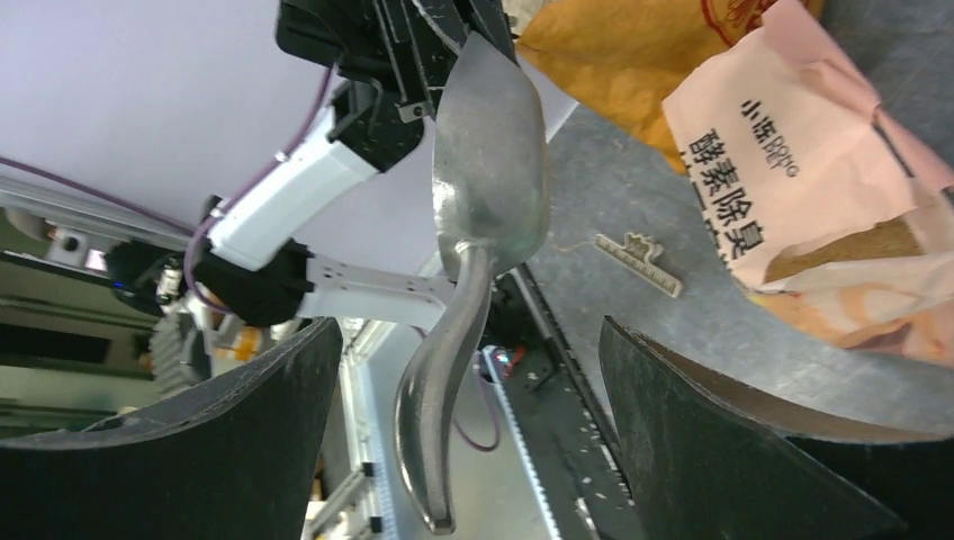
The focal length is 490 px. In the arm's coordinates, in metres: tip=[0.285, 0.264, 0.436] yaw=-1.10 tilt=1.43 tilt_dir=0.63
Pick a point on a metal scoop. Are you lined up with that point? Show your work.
Metal scoop: pixel (492, 168)
Where the gripper would land if lowered straight down: (468, 328)
Error right in the image ≈ -0.006 m (as if seen from straight overhead; perspective puts the point's pixel right of the landing spot)
Error up in the image ≈ 0.075 m
Image right, in the arm's axes = (cos(yaw), sin(yaw)) = (cos(-1.10), sin(-1.10)) = (0.454, -0.891)
Image up, in the arm's axes = (-sin(yaw), cos(yaw)) = (0.891, 0.454)
Move = error right × image right + error up × image up = -0.006 × (0.454, -0.891) + 0.075 × (0.891, 0.454) = (0.064, 0.039) m
Goal = tip + move = (0.285, 0.264) + (0.064, 0.039) = (0.349, 0.303) m
Length of the move = √(0.064² + 0.039²) = 0.075 m
Lined up (within 0.02 m)? 0.075 ≥ 0.02, so no
